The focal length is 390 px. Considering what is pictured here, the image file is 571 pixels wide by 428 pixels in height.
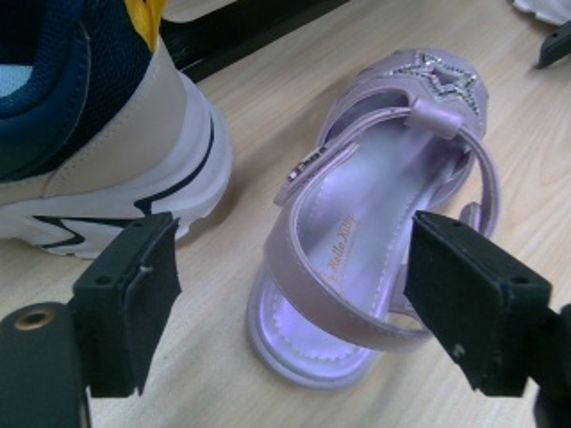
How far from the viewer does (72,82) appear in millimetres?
88

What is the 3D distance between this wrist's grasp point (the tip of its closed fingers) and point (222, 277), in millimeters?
58

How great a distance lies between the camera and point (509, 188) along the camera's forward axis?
0.710 feet

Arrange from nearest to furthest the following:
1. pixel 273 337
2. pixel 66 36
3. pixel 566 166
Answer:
pixel 66 36, pixel 273 337, pixel 566 166

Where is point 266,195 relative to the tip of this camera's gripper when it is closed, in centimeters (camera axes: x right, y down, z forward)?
(-1.0, -1.6, 7.0)

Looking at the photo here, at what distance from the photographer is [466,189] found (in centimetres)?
20.9

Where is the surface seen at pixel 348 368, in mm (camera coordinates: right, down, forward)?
(23, 56, 141)

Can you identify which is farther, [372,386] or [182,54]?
[182,54]

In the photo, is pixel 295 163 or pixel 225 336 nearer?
pixel 225 336

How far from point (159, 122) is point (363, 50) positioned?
16.9 centimetres

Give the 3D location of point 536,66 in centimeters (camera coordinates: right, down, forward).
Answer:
(16.7, -9.9, 27.2)

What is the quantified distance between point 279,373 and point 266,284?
0.03m

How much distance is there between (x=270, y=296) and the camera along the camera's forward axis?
0.15 metres

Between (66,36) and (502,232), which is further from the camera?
(502,232)

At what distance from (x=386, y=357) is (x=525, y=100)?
193 mm

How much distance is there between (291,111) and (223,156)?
6.6 centimetres

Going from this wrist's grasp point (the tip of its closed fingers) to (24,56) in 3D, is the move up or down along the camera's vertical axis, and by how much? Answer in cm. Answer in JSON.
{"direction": "up", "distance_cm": 6.0}

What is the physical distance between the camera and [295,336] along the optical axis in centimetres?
14.3

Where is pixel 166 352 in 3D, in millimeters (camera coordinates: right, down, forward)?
(-45, 53, 144)

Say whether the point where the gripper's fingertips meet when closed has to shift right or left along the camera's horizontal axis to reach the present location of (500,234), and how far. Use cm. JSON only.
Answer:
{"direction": "right", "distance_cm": 10.6}

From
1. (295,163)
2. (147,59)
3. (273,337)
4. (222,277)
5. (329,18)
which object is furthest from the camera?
(329,18)

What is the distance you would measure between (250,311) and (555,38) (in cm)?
25.7

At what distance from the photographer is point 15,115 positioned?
89mm

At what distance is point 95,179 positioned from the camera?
12.0cm

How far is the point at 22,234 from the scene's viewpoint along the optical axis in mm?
135

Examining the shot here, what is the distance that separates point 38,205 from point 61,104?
0.157 ft

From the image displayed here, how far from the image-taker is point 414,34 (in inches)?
10.39
